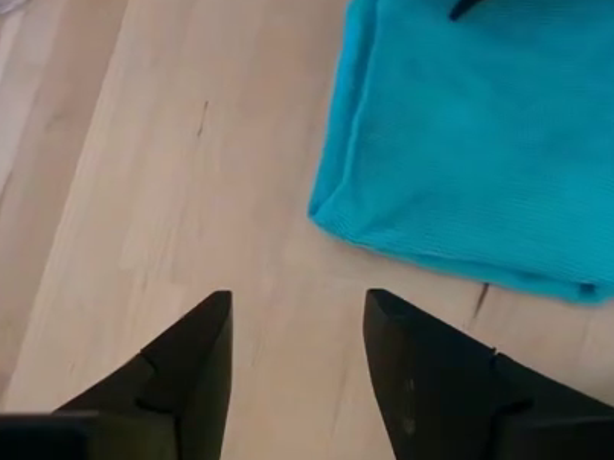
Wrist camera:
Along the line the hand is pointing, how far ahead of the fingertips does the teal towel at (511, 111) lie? 14.5cm
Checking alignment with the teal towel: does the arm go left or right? Right
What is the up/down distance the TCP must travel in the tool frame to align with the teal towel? Up 2.9cm
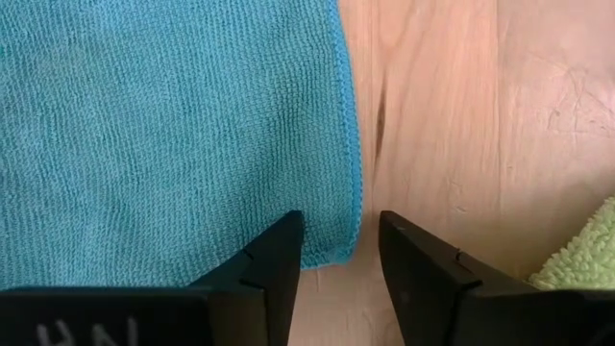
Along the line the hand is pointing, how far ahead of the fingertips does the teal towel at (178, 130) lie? 0.6cm
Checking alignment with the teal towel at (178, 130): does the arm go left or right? Left
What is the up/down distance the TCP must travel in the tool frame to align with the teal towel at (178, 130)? Up 3.4cm
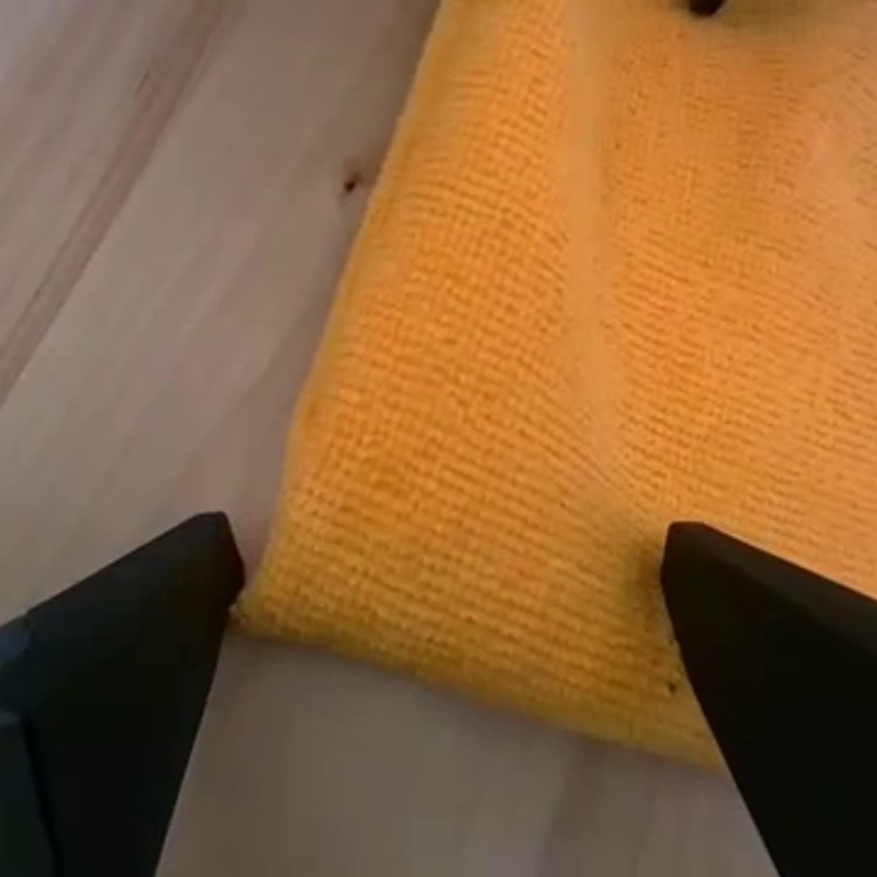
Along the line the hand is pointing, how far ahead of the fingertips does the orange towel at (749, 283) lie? 3.9cm
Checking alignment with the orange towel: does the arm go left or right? Right
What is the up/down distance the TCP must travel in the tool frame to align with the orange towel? Up 3.4cm
